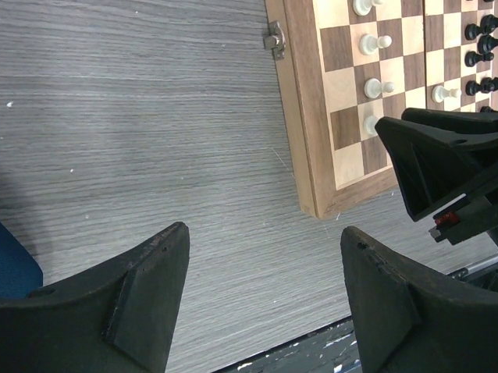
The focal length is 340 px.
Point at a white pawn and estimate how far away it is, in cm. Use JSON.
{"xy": [371, 43], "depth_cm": 26.2}
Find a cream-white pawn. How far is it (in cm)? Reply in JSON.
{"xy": [440, 93], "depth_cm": 31.9}
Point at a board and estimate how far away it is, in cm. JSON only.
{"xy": [442, 47], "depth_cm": 31.9}
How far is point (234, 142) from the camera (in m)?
0.25
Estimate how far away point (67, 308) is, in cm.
6.0
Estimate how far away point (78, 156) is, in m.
0.20
